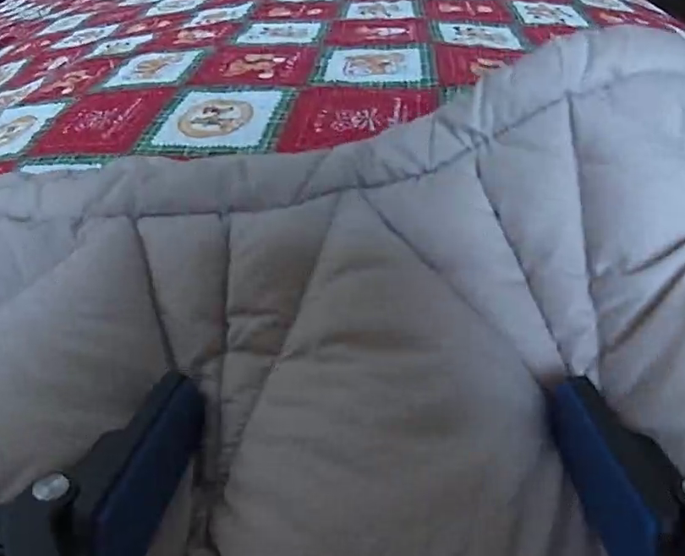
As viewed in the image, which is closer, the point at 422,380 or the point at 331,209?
the point at 422,380

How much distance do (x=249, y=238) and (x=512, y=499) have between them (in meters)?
0.091

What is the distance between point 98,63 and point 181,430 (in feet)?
1.570

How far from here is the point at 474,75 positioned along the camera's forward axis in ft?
1.182

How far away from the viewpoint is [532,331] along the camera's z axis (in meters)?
0.111

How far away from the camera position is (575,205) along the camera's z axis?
0.384 ft

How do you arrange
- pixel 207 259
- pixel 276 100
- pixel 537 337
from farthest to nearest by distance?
pixel 276 100 > pixel 207 259 > pixel 537 337

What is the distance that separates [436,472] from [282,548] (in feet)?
0.105

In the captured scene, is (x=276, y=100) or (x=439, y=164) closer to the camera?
(x=439, y=164)

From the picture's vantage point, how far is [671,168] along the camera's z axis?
0.367 ft

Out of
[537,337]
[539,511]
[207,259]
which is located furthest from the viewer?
[207,259]

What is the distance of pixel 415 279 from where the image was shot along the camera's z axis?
11.9cm

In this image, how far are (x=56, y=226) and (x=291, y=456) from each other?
10.6 cm

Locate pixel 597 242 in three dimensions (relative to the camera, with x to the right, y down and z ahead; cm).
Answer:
(6.1, -0.8, 11.3)

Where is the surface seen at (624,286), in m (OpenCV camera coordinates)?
(0.065, 0.003, 0.108)

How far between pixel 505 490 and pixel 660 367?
0.044 meters

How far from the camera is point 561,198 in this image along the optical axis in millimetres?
118

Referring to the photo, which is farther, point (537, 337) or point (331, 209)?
point (331, 209)

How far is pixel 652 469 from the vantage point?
0.069 m

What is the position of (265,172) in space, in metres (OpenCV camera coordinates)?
(-0.023, -0.031, 0.151)

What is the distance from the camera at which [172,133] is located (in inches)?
12.72

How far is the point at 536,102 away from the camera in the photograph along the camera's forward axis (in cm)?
12.8

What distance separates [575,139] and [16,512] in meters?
0.143
